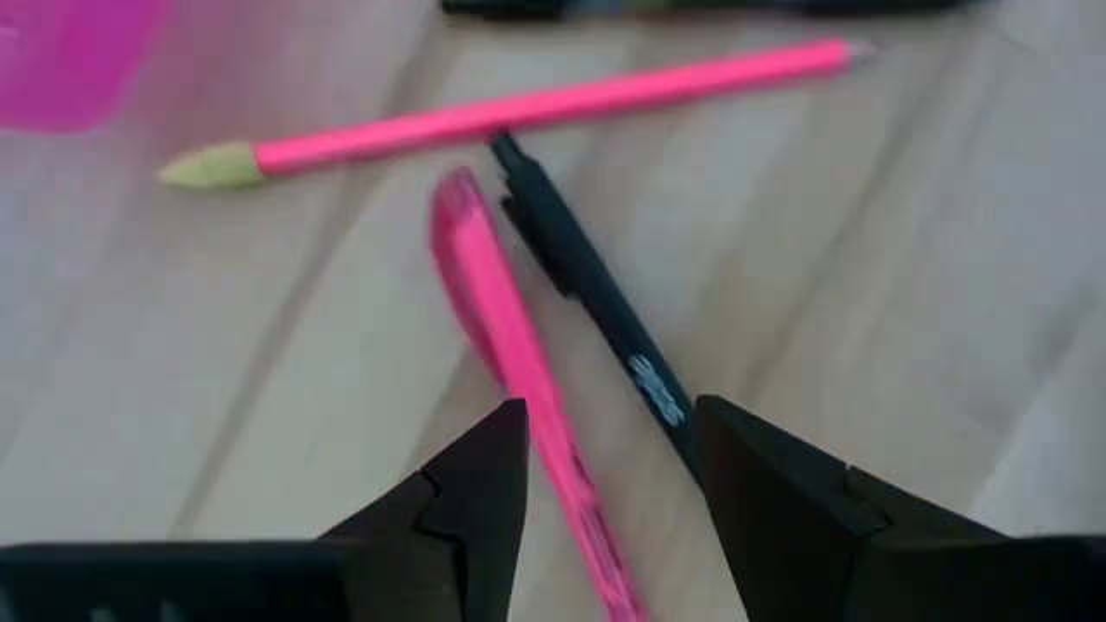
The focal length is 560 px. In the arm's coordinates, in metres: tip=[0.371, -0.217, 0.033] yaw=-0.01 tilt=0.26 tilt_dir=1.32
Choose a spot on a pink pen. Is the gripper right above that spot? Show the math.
Pink pen: at (517, 361)
Spot straight below the gripper: (588, 378)
Error right in the image ≈ -0.018 m
Error up in the image ≈ 0.005 m
Image right, in the arm's axes = (cos(yaw), sin(yaw)) = (cos(-0.01), sin(-0.01)) = (1.000, -0.010)
Image up, in the arm's axes = (-sin(yaw), cos(yaw)) = (0.010, 1.000)
Move = error right * image right + error up * image up = -0.018 * (1.000, -0.010) + 0.005 * (0.010, 1.000) = (-0.018, 0.005) m
New position = tip + move = (0.371, -0.217) + (-0.018, 0.005) = (0.353, -0.212) m
Distance to move = sqrt((-0.018)^2 + 0.005^2) = 0.019 m
Lined up (within 0.02 m)? 0.019 < 0.02, so yes
